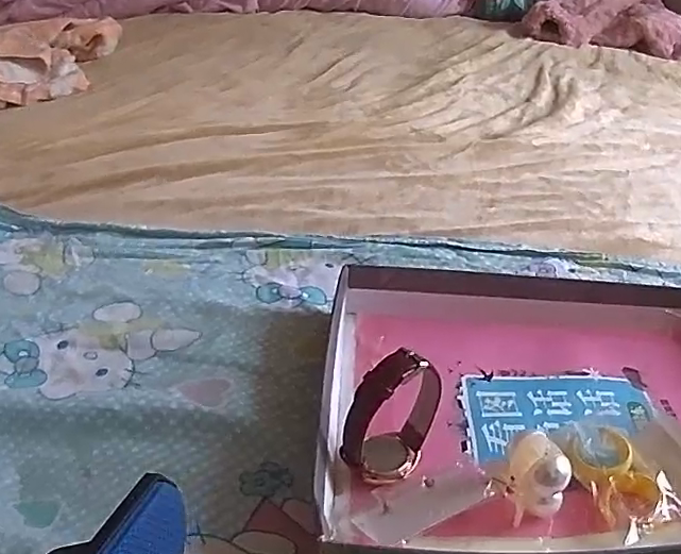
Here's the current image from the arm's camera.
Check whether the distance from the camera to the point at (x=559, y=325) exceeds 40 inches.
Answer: no
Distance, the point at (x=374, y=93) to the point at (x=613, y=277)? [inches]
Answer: Close to 20.2 inches.
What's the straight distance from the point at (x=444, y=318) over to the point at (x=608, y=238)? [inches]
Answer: Roughly 8.9 inches.
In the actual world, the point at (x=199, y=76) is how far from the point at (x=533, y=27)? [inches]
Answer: About 31.8 inches, straight-line.
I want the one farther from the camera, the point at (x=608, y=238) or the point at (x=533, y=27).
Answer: Probably the point at (x=533, y=27).
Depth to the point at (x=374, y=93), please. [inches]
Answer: About 36.1 inches.
